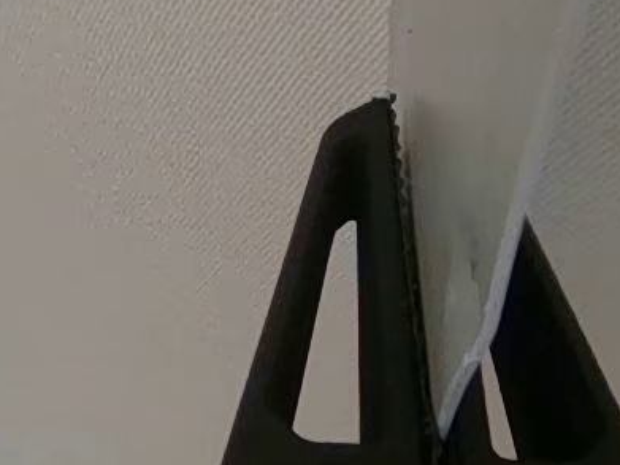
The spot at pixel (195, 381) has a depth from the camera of 317mm.
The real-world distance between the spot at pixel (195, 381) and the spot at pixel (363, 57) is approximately 147mm.
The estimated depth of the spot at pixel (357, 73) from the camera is 206mm.
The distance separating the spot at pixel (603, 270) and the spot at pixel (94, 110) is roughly 128mm.
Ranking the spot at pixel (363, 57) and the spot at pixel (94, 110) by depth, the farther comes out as the spot at pixel (94, 110).
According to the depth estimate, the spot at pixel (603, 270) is 207mm from the camera.
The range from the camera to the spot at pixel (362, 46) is 200mm.
